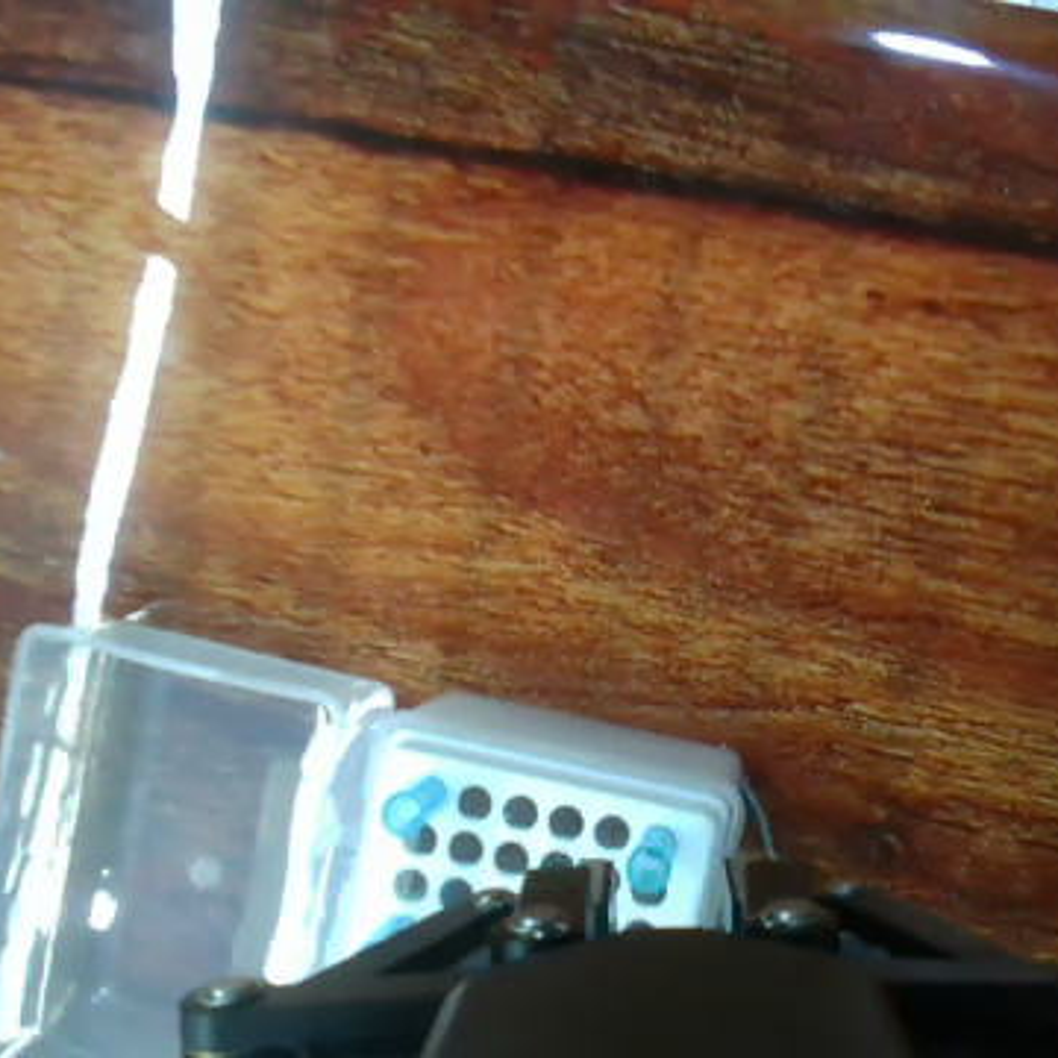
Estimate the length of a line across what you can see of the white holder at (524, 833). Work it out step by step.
Actual size: about 8.5 cm
Edge pixels: (365, 821), (741, 802)
Size in pixels = sqrt((741 - 365)^2 + (821 - 802)^2) = 376 px
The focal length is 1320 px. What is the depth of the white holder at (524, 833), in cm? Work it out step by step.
Depth = focal length * actual size / size in pixels = 1320 * 8.5 / 376 = 29.8 cm
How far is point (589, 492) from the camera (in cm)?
35.2
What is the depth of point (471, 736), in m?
0.308
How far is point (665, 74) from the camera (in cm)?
34.8
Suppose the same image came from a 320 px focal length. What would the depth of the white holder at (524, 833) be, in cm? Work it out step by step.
Depth = focal length * actual size / size in pixels = 320 * 8.5 / 376 = 7.2 cm
